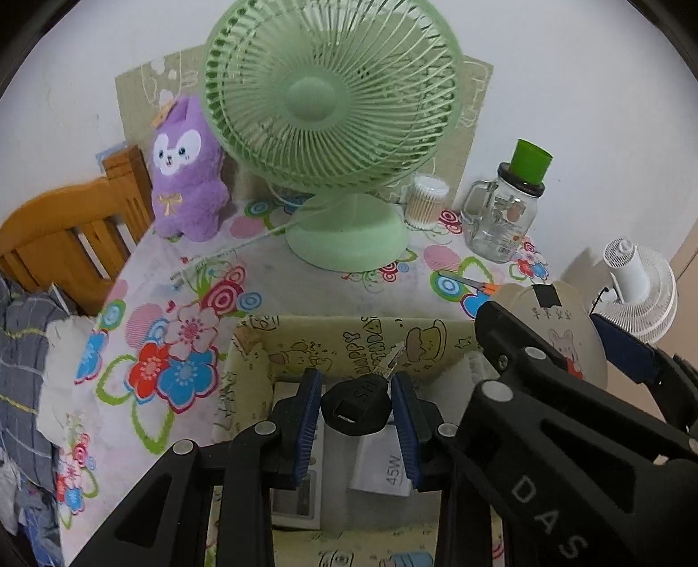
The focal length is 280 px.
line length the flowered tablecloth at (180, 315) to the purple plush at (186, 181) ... 0.181 meters.
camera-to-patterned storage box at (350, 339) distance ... 0.184 meters.
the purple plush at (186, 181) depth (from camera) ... 0.311 meters.
